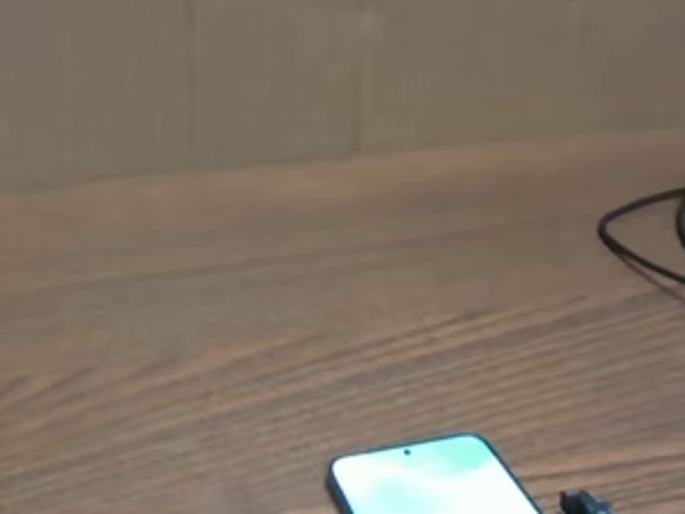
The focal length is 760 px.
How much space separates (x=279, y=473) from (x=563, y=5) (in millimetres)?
522

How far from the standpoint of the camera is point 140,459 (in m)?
0.331

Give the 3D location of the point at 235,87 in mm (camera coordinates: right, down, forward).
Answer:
(-88, -138, 612)

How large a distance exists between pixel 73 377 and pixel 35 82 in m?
0.278

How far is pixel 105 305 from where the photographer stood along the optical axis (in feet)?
1.439

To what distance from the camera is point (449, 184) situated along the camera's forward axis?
0.627 meters

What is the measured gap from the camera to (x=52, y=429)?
341 millimetres

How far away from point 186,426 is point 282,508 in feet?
0.218

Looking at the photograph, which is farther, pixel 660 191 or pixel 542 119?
pixel 542 119

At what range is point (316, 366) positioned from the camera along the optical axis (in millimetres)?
404

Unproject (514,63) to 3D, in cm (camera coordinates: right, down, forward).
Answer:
(14.6, -16.8, 70.1)

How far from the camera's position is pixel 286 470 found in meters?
0.334

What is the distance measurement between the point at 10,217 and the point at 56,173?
0.068 metres

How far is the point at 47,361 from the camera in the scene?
385mm

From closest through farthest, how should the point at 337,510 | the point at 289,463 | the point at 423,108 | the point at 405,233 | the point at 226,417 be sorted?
the point at 337,510
the point at 289,463
the point at 226,417
the point at 405,233
the point at 423,108

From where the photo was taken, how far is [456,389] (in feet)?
1.304

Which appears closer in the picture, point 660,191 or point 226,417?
point 226,417

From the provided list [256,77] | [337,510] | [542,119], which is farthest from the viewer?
[542,119]

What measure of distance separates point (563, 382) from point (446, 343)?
0.062 metres

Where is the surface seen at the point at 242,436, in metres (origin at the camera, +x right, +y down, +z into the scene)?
(-0.047, 0.084, 0.351)

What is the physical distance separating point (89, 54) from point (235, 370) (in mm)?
301

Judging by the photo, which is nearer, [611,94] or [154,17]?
[154,17]

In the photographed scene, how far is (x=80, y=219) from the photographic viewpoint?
1.746 ft
